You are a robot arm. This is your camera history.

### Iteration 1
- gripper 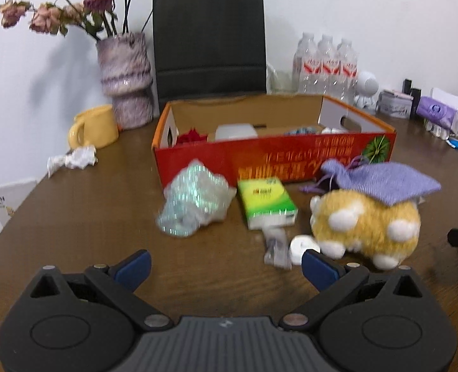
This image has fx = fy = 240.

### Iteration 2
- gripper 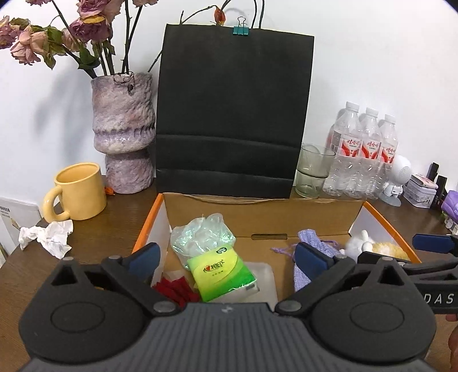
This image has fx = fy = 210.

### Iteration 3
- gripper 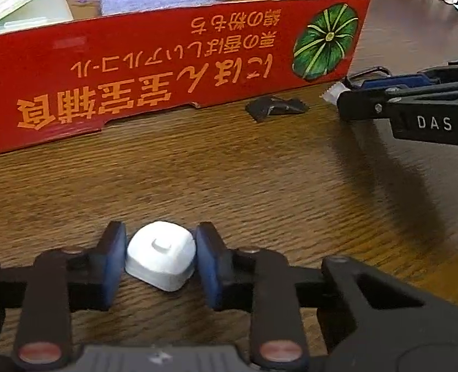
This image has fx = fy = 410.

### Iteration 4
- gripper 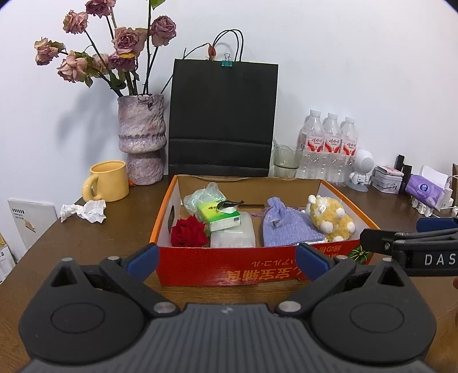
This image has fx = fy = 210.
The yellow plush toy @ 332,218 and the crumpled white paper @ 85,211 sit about 47.3 cm from each other.
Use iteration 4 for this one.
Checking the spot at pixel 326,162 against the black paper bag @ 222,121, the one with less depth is the black paper bag @ 222,121.
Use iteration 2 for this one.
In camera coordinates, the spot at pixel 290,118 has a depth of 33.5 cm.
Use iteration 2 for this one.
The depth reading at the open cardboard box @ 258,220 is 31.5 cm.
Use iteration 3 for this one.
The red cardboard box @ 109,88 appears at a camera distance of 20.2 cm.
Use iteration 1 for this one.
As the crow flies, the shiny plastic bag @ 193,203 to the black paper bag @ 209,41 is 43.1 cm.
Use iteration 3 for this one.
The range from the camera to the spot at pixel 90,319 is 14.9 cm.
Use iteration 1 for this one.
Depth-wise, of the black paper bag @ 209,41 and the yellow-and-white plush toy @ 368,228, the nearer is the yellow-and-white plush toy.
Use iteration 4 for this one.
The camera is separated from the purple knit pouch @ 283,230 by 33.7 cm.
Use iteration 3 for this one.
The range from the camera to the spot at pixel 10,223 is 16.9 cm.
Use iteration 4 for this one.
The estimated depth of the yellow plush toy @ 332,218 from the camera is 30.2 cm.
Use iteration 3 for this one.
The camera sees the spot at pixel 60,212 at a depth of 18.0 cm.
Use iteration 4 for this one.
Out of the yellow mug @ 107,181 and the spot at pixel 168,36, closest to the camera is the spot at pixel 168,36.
